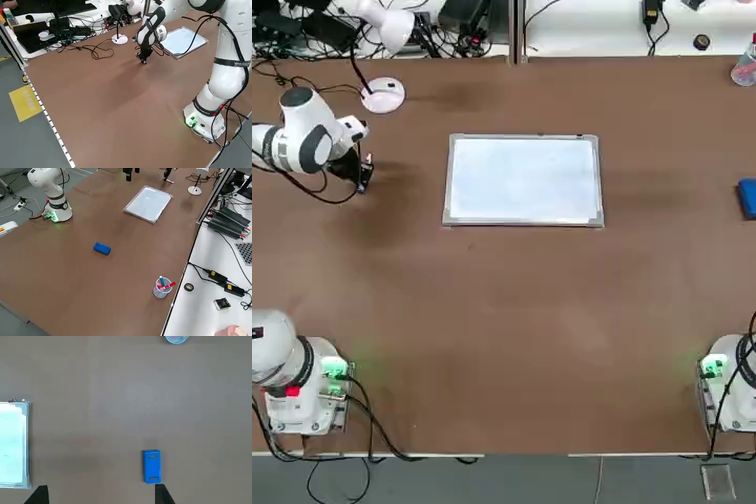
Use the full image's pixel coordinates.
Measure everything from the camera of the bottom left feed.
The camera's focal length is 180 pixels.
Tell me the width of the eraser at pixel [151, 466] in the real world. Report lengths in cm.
Roughly 6.2 cm
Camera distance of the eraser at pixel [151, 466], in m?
Roughly 0.599 m
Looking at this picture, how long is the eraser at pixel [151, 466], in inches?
Roughly 4.5 in
